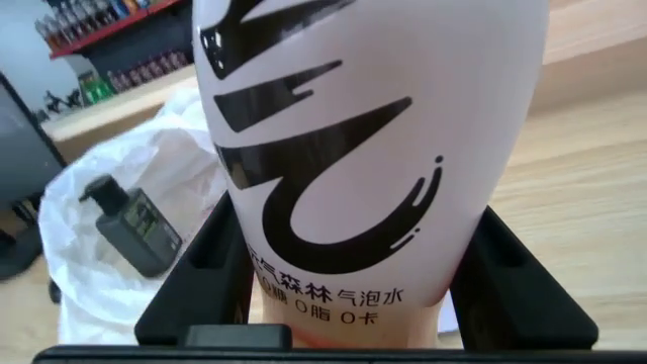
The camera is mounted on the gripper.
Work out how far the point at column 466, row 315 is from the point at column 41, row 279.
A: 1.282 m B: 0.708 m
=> B
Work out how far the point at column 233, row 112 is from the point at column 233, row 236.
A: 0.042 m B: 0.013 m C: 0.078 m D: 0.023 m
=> A
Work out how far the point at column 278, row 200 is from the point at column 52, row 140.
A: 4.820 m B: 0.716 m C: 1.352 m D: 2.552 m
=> B
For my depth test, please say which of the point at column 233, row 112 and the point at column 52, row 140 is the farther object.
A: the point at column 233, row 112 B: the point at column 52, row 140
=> B
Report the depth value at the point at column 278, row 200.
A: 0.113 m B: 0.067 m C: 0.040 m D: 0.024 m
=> B
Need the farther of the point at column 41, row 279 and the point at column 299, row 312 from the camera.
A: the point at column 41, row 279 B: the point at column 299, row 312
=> A
